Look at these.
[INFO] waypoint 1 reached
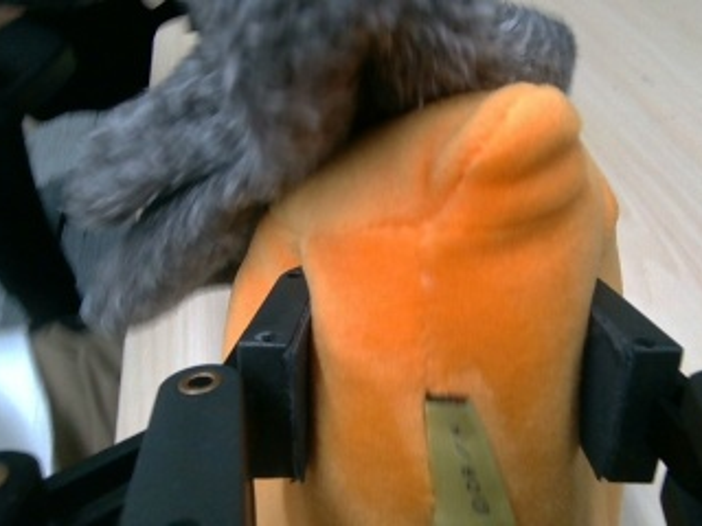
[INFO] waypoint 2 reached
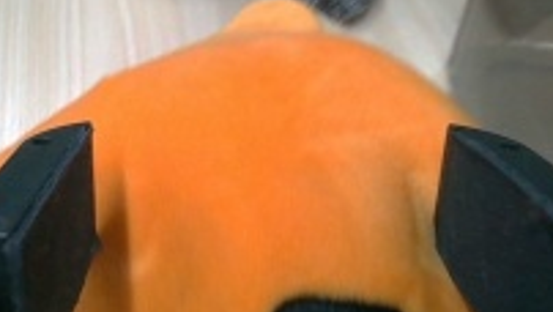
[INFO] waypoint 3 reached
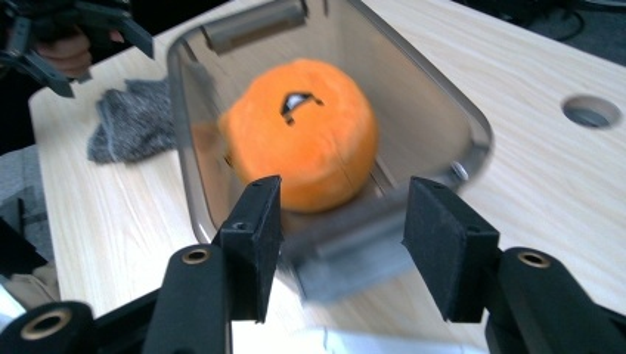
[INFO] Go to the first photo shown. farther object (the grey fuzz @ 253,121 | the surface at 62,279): surface at 62,279
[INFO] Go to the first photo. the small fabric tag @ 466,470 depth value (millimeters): 69
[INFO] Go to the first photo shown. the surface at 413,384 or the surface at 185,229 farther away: surface at 185,229
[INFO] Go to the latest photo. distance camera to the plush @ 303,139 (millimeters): 216
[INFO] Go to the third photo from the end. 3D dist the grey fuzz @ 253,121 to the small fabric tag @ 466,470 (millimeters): 62
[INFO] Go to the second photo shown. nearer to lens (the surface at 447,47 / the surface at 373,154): surface at 373,154
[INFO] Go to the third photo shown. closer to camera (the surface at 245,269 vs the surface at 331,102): surface at 245,269
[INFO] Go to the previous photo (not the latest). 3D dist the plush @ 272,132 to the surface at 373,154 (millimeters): 16
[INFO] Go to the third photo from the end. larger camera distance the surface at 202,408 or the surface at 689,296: surface at 689,296
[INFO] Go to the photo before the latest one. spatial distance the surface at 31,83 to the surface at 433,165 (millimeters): 190
